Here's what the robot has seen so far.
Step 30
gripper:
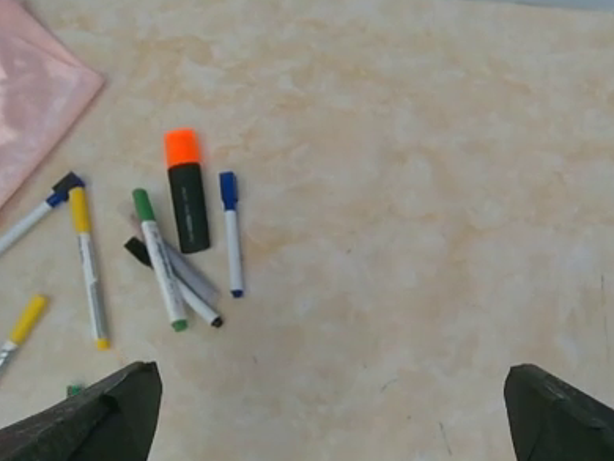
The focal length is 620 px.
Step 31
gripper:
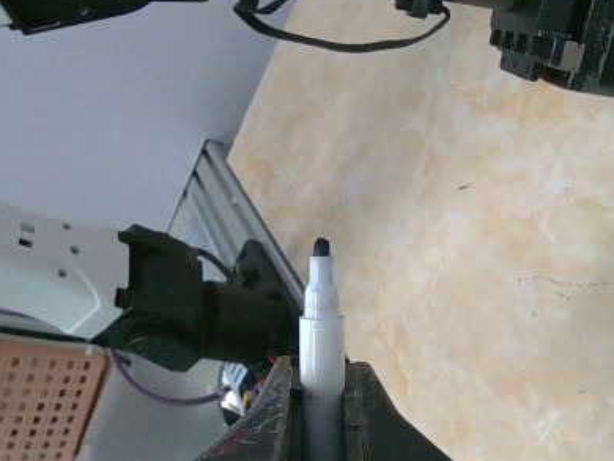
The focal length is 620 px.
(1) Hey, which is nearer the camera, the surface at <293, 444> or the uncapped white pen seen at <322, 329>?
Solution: The surface at <293, 444>.
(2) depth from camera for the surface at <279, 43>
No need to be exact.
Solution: Roughly 26 inches.
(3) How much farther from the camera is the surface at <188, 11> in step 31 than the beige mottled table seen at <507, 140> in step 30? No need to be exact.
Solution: 7 inches.
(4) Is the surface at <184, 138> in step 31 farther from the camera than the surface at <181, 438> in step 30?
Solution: Yes.
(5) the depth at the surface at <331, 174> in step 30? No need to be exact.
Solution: Roughly 20 inches.
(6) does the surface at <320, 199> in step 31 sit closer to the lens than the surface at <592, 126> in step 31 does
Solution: No.
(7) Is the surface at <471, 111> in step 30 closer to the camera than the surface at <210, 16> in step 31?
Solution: Yes.
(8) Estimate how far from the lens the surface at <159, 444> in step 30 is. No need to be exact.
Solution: Roughly 18 inches.
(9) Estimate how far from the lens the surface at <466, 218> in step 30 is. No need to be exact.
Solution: Roughly 19 inches.
